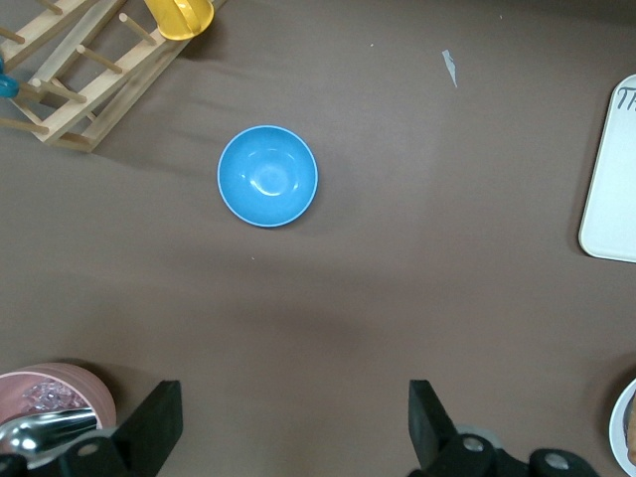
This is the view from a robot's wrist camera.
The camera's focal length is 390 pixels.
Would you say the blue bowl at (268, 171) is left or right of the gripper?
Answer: left
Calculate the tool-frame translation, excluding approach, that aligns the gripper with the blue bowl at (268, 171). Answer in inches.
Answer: 2.6 in to the left, then 5.1 in up
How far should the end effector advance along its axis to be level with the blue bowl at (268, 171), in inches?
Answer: 15.8 in
